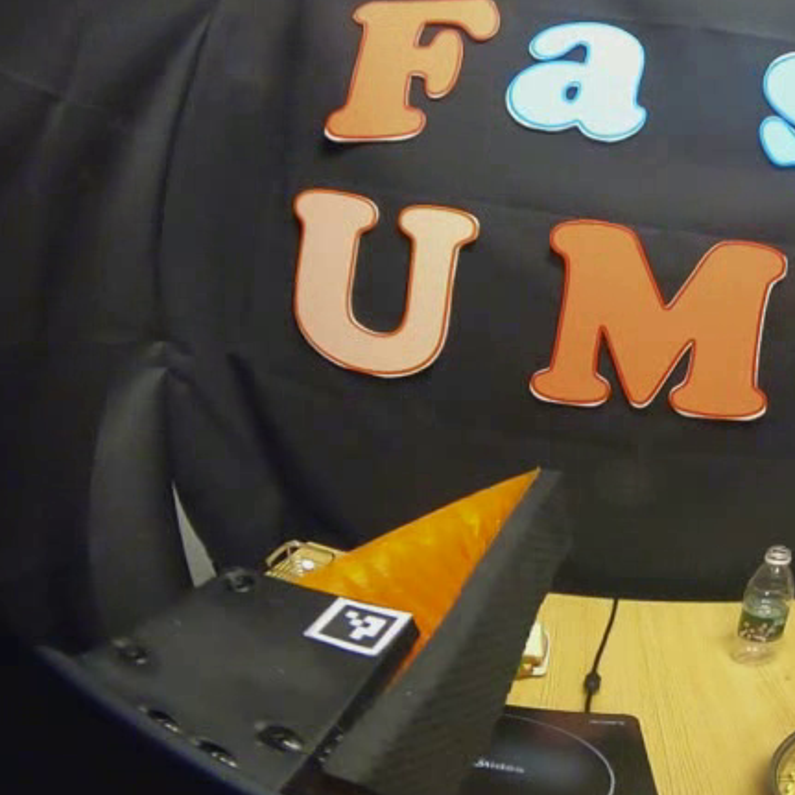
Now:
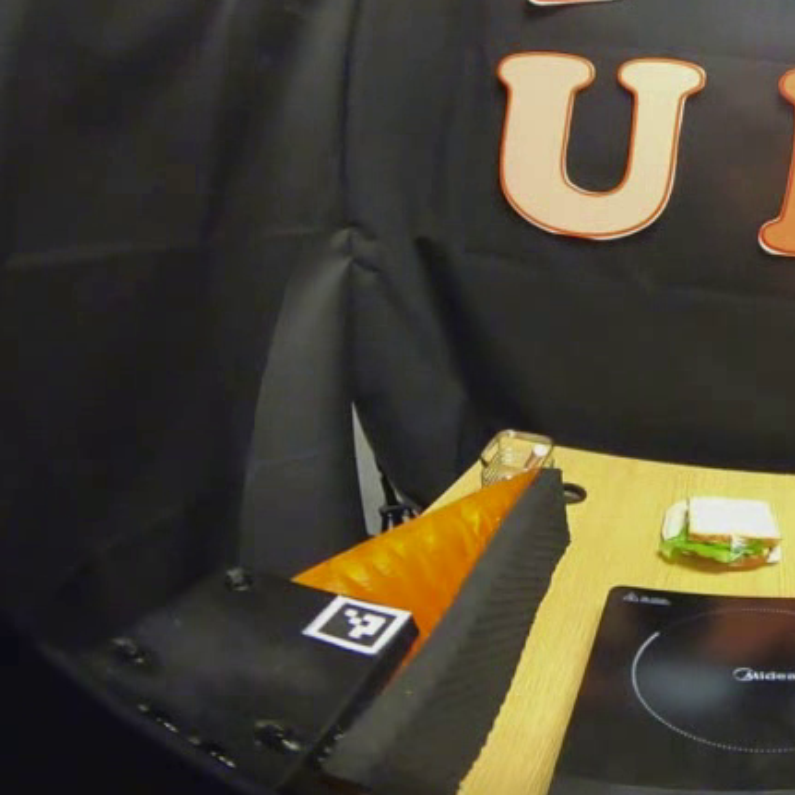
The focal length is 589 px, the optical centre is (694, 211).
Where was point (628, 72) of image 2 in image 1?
[408, 218]
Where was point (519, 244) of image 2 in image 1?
[314, 371]
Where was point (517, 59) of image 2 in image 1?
[311, 196]
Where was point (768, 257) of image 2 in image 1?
[540, 403]
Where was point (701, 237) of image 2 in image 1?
[476, 380]
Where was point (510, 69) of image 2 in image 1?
[304, 205]
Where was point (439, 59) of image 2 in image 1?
[247, 183]
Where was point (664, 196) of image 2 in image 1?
[439, 342]
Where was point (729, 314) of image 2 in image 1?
[503, 454]
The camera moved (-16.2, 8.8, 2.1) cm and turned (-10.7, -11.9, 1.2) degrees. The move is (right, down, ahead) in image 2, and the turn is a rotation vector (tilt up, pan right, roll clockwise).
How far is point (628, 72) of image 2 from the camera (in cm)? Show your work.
Same point in image 1: (408, 218)
Lens distortion: too large to triangulate
Estimated depth ~ 89.1 cm
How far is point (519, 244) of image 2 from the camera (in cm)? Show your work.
Same point in image 1: (314, 371)
Lens distortion: too large to triangulate
Estimated depth ~ 92.5 cm
